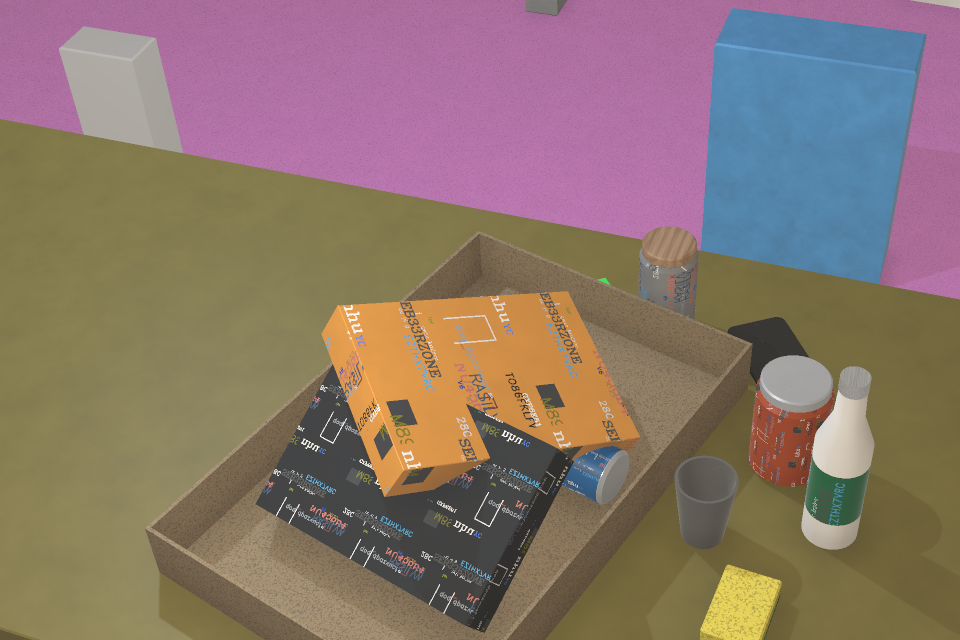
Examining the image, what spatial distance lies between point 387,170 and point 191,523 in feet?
6.730

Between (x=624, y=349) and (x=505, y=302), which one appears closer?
(x=505, y=302)

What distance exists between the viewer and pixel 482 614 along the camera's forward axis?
1.420 m

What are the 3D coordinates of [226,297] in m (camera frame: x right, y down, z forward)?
(-0.340, -0.030, 1.870)

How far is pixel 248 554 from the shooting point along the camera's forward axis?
5.045 feet

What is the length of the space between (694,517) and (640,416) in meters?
0.213

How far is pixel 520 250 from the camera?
1792 mm

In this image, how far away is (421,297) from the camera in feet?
5.780

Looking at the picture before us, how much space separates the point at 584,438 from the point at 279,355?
459 mm

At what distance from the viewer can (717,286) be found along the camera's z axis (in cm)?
183.3

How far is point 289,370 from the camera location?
175.8 cm

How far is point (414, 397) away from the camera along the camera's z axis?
57.20 inches

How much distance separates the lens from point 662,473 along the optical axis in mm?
1546

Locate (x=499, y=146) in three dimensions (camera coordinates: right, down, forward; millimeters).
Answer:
(50, -441, 3548)

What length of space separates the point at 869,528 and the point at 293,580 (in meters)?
0.629

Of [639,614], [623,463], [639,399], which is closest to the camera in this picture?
[639,614]
